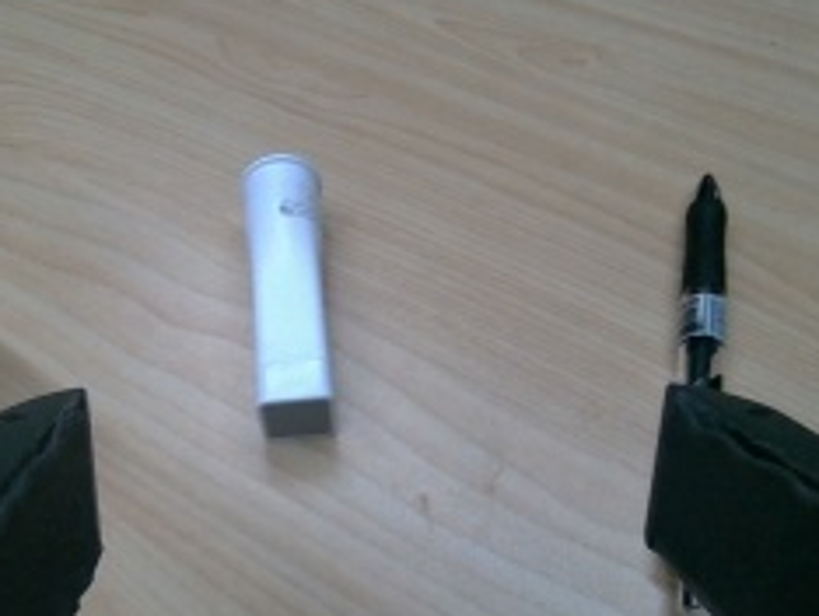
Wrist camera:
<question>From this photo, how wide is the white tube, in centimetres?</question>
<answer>~1.9 centimeters</answer>
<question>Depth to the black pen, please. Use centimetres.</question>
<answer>~21.5 centimeters</answer>
